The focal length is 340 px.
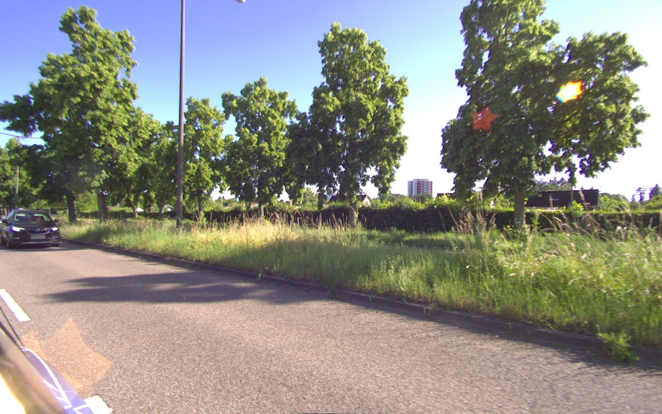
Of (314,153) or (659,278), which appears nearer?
(659,278)

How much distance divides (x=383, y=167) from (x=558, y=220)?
11.2 meters

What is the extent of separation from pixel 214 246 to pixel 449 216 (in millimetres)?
19062

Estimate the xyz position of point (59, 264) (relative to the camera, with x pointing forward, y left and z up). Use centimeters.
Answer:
(1031, 799, -172)

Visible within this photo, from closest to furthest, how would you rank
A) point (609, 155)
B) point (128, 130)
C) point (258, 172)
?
point (609, 155) → point (128, 130) → point (258, 172)

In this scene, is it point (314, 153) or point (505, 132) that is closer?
point (505, 132)

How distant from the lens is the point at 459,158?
766 inches

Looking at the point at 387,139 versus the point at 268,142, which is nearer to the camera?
the point at 387,139

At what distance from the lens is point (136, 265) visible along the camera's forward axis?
33.4 feet

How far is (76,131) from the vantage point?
2072 cm

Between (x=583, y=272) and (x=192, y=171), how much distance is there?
39.5m

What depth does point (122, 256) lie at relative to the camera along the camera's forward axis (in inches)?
482

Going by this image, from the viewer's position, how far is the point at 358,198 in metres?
27.5

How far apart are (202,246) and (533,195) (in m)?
17.9

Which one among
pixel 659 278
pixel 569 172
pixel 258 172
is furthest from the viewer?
pixel 258 172

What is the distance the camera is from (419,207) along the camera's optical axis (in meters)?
27.2

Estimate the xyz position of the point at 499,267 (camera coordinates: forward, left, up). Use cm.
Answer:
(537, -271, -93)

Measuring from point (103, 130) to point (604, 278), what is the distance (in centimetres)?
2258

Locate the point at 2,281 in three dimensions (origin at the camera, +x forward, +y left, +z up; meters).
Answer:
(7.74, 7.29, -1.65)

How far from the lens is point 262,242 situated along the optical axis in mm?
9132

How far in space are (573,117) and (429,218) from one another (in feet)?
36.1

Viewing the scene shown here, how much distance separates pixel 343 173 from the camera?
81.5 ft

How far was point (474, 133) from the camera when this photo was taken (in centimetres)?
1844
